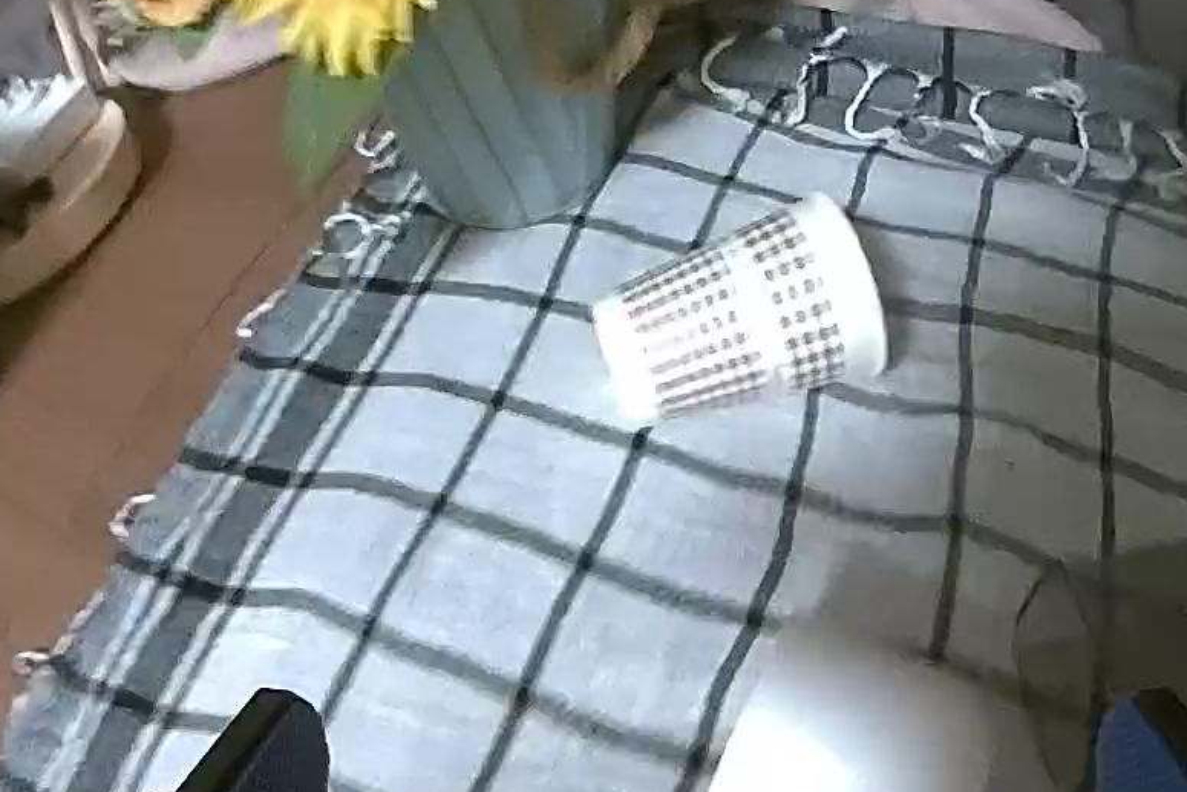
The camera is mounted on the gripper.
(1) In top-left-origin pixel coordinates, is the y of the dark cup at <1175, 645> minus the y of the white cup at <853, 791> negative or positive?
Solution: negative
(2) If an object at the centre and the white cup at <853, 791> were listed from left to right, would the white cup at <853, 791> be listed before or after the centre object?
Solution: after
(3) In a depth map where nearer surfaces are rendered brighter, which of the white cup at <853, 791> or the dotted cup at <742, 327> would appear brighter?
Solution: the white cup
(4) If the dotted cup at <742, 327> were turned to face away from the dark cup at <1175, 645>, which way would it face in the image, right or left?
Solution: left
(5) If a sheet were pulled sideways across the picture so it covered the dotted cup at <742, 327> before the dark cup at <1175, 645>, which side would it come from, right or left?
Solution: left
(6) When handing tools across in bottom-to-top image order, which of the dotted cup at <742, 327> or the dark cup at <1175, 645> passes over first?
Solution: the dark cup
